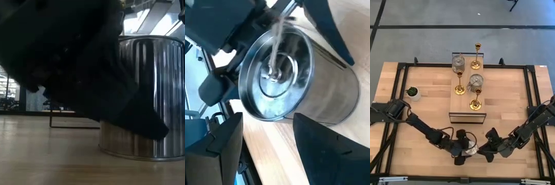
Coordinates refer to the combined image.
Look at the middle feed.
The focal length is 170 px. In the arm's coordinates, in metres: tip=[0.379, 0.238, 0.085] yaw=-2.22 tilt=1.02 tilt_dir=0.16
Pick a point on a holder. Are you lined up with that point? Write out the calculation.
Holder: at (296, 82)
Spot straight below the gripper: (286, 121)
Error right in the image ~ 0.009 m
Error up in the image ~ 0.027 m
Image right, in the arm's axes = (cos(yaw), sin(yaw)) = (cos(-2.22), sin(-2.22)) = (-0.605, -0.797)
Image up, in the arm's axes = (-sin(yaw), cos(yaw)) = (0.797, -0.605)
Move = error right * image right + error up * image up = 0.009 * (-0.605, -0.797) + 0.027 * (0.797, -0.605) = (0.016, -0.024) m
New position = tip + move = (0.379, 0.238) + (0.016, -0.024) = (0.395, 0.214) m
Length of the move = sqrt(0.016**2 + (-0.024)**2) = 0.029 m
Lined up (within 0.02 m)? 0.029 >= 0.02, so no
